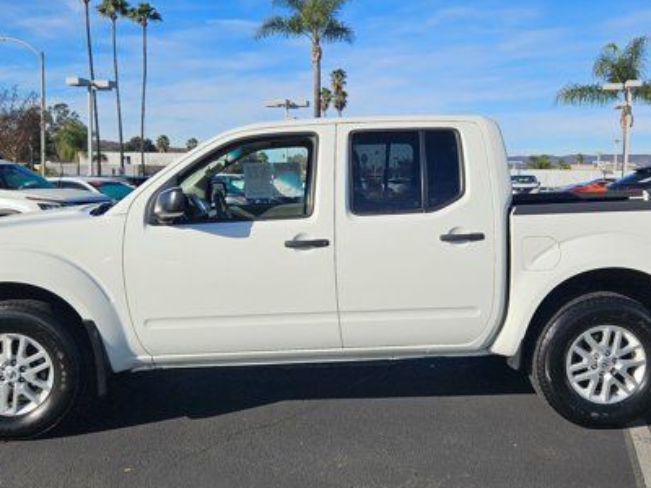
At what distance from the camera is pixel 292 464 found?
398 cm

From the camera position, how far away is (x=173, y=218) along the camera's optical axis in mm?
4257

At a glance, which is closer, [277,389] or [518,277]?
[518,277]

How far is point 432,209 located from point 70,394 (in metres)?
2.39

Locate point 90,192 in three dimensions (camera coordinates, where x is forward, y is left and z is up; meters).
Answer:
(12.75, 4.10, 0.89)

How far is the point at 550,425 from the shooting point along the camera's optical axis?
4.53 meters

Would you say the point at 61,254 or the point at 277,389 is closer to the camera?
the point at 61,254

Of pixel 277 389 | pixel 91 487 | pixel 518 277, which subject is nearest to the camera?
pixel 91 487

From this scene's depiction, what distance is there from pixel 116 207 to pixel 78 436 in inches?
55.0

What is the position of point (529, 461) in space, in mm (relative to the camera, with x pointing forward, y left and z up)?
(3994, -1108, -1179)

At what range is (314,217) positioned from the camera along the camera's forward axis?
4323 millimetres

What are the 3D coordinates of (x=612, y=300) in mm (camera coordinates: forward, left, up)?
(4381, -1712, -334)

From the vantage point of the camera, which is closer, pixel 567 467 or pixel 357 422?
pixel 567 467

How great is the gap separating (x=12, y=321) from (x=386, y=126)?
2492 millimetres

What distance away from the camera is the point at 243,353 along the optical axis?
4.40 m

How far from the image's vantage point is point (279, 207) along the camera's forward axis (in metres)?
4.43

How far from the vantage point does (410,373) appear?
5.64m

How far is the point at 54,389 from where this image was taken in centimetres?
428

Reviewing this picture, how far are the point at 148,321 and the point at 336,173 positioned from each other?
141 cm

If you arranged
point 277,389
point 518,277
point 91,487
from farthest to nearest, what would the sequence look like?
point 277,389
point 518,277
point 91,487

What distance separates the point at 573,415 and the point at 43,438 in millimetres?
3174

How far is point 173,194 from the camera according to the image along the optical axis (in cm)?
419

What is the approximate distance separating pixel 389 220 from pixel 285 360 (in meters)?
1.06
